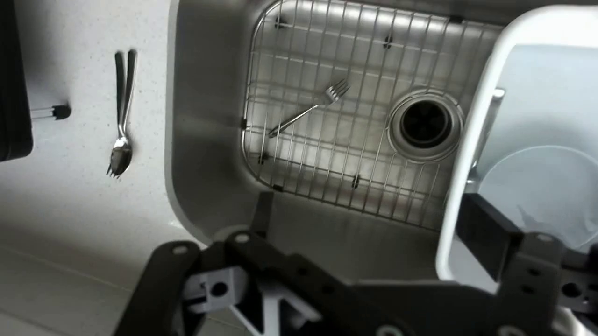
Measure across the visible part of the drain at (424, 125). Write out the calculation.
True size ~ 12.8 cm
Opposite edges: (412, 160), (437, 90)
Size in the image = sqrt((437 - 412)**2 + (160 - 90)**2) = 74 px
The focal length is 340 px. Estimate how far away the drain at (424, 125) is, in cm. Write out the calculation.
Depth = focal length * true size / size in the image = 340 * 12.8 / 74 = 58.8 cm
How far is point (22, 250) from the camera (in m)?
0.596
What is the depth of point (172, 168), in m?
0.490
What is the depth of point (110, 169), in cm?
49.8
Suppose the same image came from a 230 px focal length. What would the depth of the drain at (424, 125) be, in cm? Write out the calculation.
Depth = focal length * true size / size in the image = 230 * 12.8 / 74 = 39.8 cm
